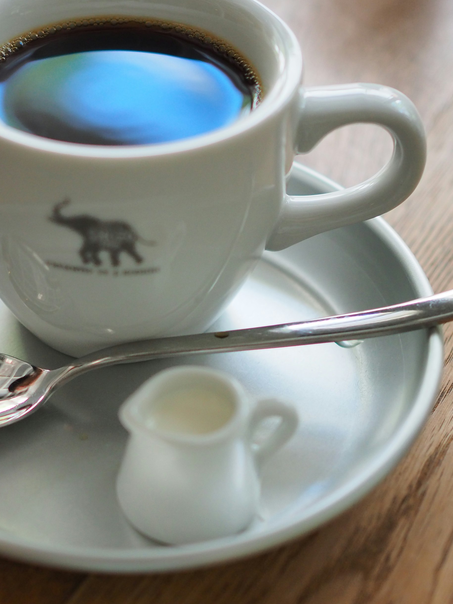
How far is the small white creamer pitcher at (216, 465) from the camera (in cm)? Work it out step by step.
Edges: (119, 420), (298, 420)
Actual size ≈ 3.7 cm
Apparent size = 298 − 119 = 179 px
Focal length ≈ 1140 px
Depth = focal length × actual size ÷ apparent size = 1140 × 3.7 ÷ 179 = 23.6 cm
